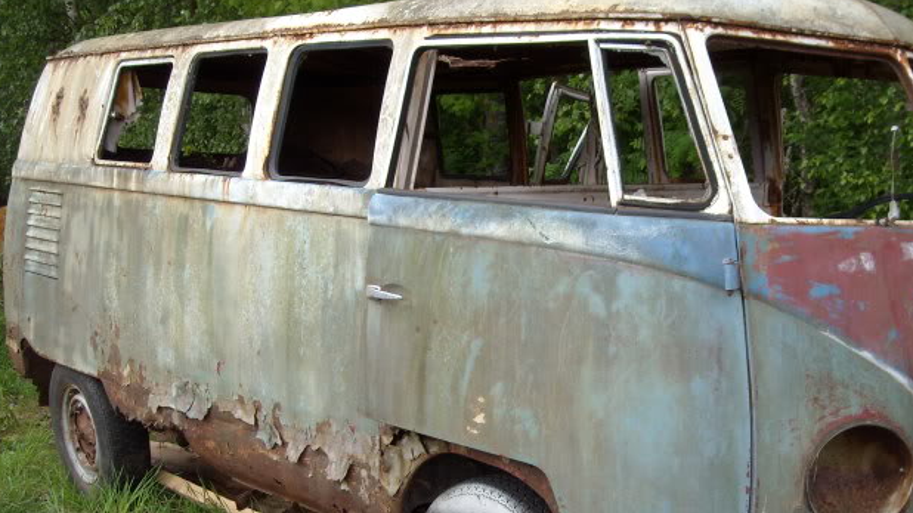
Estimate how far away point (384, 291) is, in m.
2.98
